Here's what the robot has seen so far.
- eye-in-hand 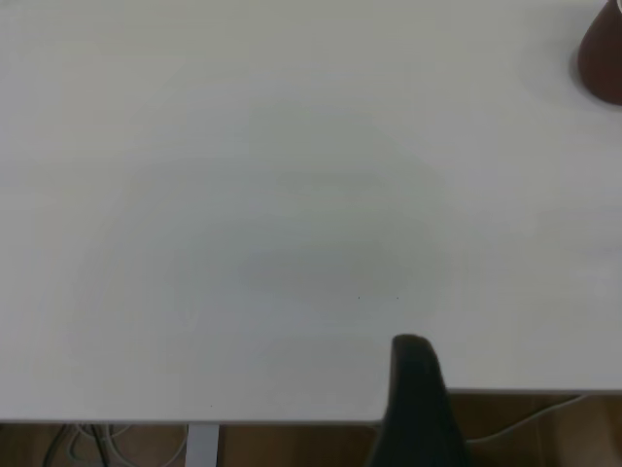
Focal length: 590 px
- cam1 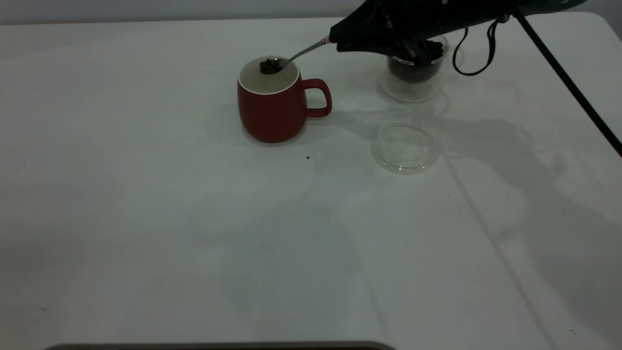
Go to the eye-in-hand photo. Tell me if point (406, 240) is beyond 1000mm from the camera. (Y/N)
N

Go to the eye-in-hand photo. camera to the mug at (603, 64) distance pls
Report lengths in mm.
541mm

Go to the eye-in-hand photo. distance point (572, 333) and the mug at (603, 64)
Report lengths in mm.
248mm

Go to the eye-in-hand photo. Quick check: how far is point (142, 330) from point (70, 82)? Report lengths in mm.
267mm

